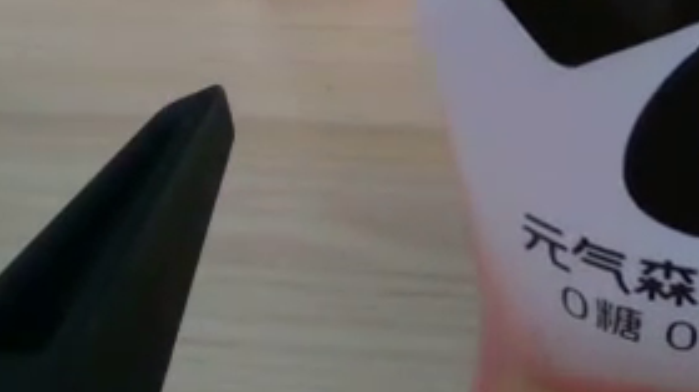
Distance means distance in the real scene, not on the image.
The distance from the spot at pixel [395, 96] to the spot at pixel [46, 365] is 8.2 inches.
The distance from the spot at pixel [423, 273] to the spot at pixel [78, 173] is 4.8 inches.
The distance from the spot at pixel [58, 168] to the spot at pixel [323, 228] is 3.8 inches.
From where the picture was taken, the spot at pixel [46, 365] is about 3.1 inches away.
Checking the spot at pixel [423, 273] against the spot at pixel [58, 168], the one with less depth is the spot at pixel [423, 273].
